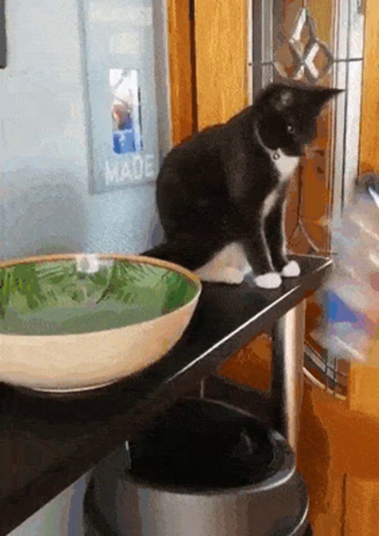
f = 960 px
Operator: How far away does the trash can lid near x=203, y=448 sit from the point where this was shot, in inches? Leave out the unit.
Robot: 59
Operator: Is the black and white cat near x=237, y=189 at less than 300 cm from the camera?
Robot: Yes.
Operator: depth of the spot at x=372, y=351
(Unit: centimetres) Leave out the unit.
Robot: 169
